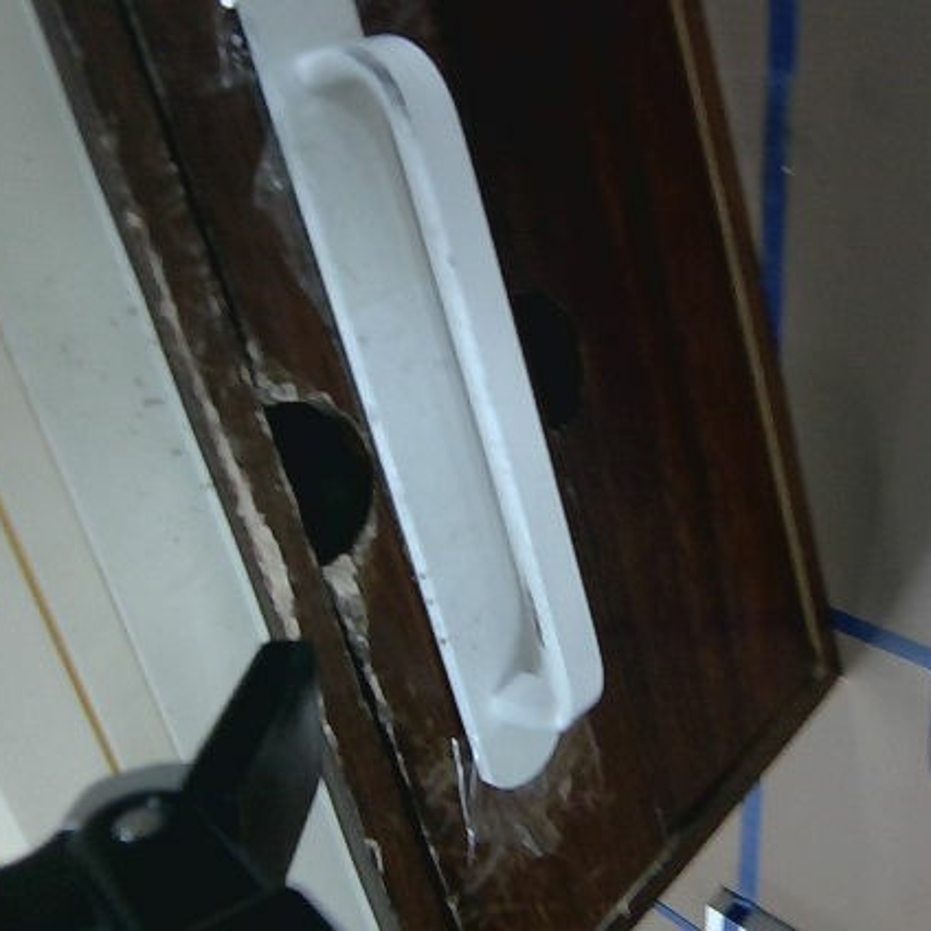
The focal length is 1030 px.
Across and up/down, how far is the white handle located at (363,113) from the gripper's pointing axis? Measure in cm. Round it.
5 centimetres left, 9 centimetres up.
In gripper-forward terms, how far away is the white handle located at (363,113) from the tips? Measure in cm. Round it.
8 centimetres.
